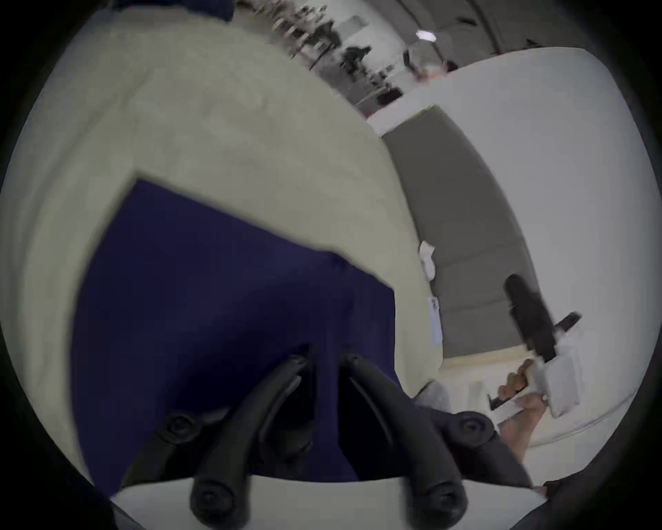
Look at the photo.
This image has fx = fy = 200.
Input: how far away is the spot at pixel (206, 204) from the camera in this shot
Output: ~147mm
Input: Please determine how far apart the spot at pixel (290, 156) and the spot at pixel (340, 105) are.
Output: ~528mm
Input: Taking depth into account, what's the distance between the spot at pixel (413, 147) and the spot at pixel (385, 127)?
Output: ~483mm
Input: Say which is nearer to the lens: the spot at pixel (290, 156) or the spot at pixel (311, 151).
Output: The spot at pixel (290, 156)
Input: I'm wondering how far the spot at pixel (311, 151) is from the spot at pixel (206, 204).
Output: ~228mm
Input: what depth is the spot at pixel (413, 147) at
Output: ~758mm
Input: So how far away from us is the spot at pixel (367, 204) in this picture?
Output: ~410mm
